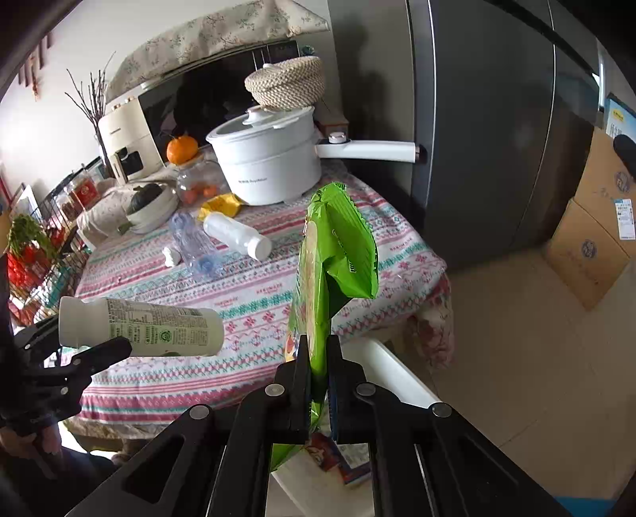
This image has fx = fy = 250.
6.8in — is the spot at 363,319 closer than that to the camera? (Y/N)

N

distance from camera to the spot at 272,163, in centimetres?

about 41.6cm

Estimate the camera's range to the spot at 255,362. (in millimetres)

about 283mm

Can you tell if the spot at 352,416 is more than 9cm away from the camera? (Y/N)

N

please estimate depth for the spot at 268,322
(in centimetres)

about 32.1cm

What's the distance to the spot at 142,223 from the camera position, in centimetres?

about 50.3cm

